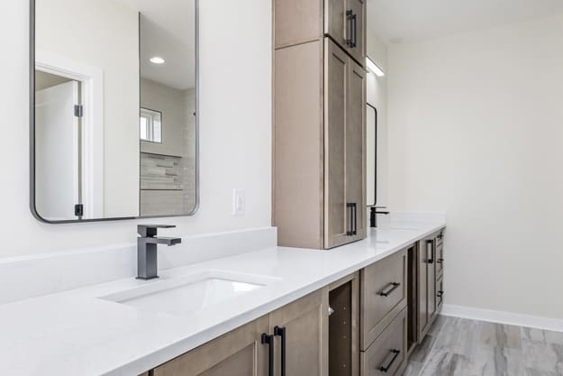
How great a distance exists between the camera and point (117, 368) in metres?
0.57

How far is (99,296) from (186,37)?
103 cm

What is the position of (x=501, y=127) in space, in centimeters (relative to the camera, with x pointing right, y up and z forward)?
(190, 52, 328)

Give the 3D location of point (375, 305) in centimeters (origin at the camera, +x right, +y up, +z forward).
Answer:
(42, -52, 167)

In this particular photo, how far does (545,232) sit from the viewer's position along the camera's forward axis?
3089 millimetres

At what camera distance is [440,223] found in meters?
3.43

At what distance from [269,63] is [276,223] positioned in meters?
0.84

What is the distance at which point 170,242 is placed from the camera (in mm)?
1138

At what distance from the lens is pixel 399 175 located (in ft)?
12.2

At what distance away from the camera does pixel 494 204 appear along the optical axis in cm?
329

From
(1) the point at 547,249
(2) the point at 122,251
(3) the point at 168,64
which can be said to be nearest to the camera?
(2) the point at 122,251

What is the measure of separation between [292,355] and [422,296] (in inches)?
70.5

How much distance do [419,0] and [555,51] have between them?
124 cm

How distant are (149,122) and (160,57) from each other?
25 cm

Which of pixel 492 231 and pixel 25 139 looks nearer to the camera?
pixel 25 139

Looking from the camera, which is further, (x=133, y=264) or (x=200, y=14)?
(x=200, y=14)

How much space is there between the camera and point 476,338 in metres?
2.87

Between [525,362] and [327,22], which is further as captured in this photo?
[525,362]

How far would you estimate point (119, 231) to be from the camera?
4.16 ft

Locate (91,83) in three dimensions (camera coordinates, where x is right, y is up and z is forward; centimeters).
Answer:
(-57, 31, 120)

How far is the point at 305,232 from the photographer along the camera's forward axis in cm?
192

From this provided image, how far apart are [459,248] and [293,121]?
229cm

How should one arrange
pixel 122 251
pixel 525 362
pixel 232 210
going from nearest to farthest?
pixel 122 251 < pixel 232 210 < pixel 525 362
